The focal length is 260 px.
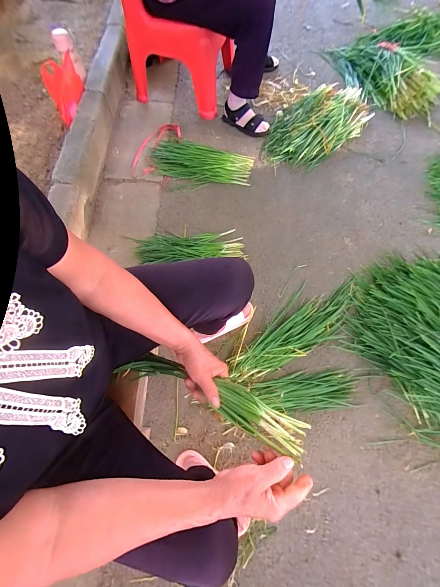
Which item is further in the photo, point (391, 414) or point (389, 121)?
point (389, 121)

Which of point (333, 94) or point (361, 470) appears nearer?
point (361, 470)

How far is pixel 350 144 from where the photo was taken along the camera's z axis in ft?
3.767

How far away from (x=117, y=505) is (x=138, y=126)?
148.4 cm

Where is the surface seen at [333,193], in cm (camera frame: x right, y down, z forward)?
(47.5, -41.8, 107.3)

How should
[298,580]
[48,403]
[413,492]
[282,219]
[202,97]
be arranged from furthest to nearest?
[202,97] > [282,219] > [413,492] > [298,580] > [48,403]

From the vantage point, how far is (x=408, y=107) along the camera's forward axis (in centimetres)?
123.1

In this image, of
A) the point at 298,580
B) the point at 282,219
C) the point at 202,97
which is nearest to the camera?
the point at 298,580

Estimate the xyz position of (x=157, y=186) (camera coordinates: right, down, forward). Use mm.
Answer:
(-270, -458, 1103)

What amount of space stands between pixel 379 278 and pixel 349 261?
120 millimetres

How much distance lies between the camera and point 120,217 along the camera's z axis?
3.368 feet

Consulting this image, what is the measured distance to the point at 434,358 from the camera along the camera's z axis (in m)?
0.762

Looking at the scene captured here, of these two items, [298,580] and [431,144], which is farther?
[431,144]

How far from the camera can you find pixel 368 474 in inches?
28.69

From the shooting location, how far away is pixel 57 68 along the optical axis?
1075 millimetres

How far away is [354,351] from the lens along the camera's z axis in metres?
0.842

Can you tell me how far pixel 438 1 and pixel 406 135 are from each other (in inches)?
54.73

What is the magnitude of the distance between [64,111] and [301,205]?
3.849 ft

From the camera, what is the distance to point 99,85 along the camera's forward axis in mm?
1152

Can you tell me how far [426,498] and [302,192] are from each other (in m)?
1.079

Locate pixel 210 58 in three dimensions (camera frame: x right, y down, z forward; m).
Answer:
(-0.037, -0.951, 1.038)

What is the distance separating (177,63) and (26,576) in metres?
1.822

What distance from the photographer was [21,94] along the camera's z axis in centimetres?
133.1
